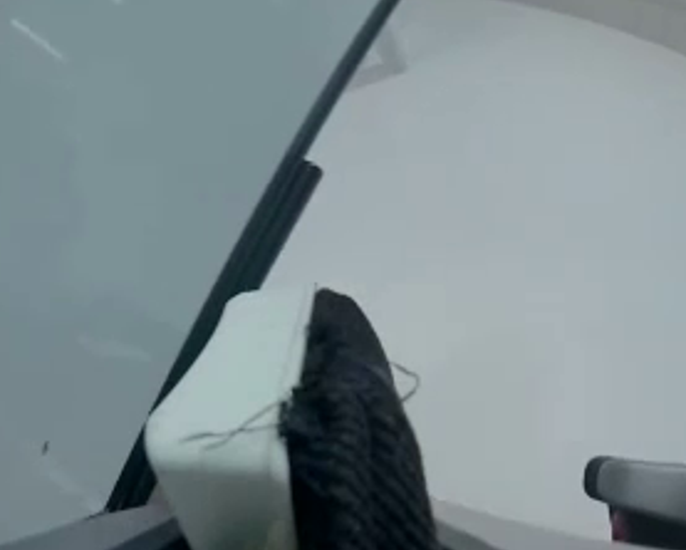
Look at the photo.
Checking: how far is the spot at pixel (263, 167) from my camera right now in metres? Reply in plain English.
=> Measured from the camera, the spot at pixel (263, 167) is 0.232m away.
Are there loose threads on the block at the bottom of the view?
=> Yes, there are.
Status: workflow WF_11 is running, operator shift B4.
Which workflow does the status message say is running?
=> The running workflow is WF_11.
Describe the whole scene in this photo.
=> A block with a smooth white side and a dark, ribbed, fabric-like side stands at the bottom of the view, with a few loose threads sticking out. Behind it, a dark strip runs diagonally between a grey-green area on the left and a pale grey area on the right. Part of a dark grey piece shows in the lower right corner.
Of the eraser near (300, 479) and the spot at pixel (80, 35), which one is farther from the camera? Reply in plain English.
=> Ranking the spot at pixel (80, 35) and the eraser near (300, 479) by depth, the farther comes out as the spot at pixel (80, 35).
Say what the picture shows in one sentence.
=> The picture shows a close view of a white block with a dark ribbed side, which looks like a whiteboard eraser, in front of pale surfaces divided by a dark diagonal strip.
